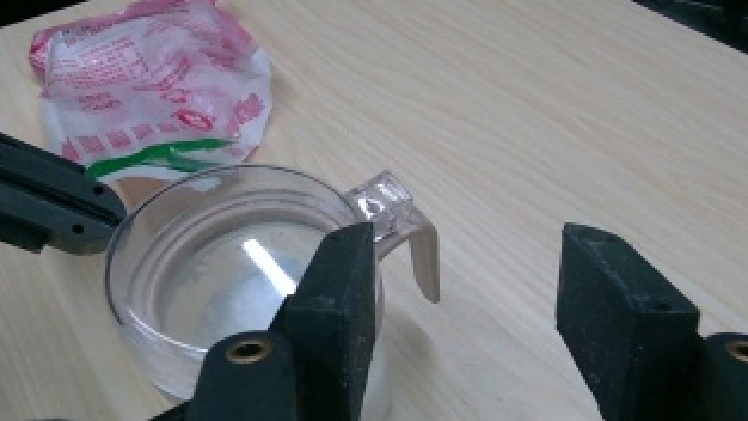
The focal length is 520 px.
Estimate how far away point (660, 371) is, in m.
0.073
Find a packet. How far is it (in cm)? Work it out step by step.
Pixel: (151, 77)
Edge pixels: (45, 127), (263, 56)
Span in the image = sqrt((263 - 45)**2 + (127 - 56)**2) = 229 px
Actual span ~ 14.8 cm
Distance = focal length * actual span / span in the image = 520 * 14.8 / 229 = 33.6 cm
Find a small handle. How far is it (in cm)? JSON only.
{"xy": [402, 216], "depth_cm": 17.7}
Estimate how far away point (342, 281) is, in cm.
7.9
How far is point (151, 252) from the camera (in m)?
0.168
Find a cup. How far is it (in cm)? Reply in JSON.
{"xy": [216, 269], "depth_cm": 17.9}
